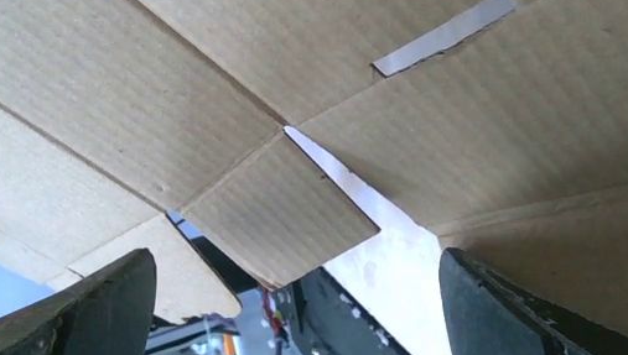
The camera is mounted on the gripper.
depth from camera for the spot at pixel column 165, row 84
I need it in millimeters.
~119 mm

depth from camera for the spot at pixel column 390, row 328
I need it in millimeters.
~287 mm

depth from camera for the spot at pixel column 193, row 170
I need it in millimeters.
~137 mm

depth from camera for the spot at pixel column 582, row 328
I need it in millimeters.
~90 mm

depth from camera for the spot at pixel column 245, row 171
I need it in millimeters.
~135 mm

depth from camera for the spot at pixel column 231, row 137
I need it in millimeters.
~128 mm

